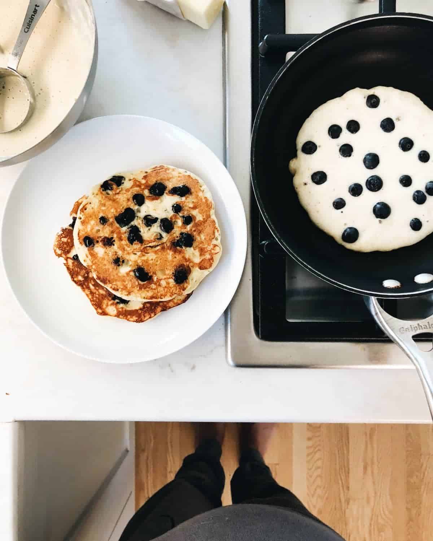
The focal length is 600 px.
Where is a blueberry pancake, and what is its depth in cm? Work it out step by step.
Pixel: (149, 234)
Endpoints: (73, 239), (218, 228)
Size in the image = √((218 - 73)² + (239 - 228)²) = 145 px
Actual size ≈ 15.5 cm
Depth = focal length · actual size / size in the image = 600 · 15.5 / 145 = 64.1 cm
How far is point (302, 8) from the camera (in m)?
0.65
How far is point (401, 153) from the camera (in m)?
0.61
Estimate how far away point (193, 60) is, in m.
0.67
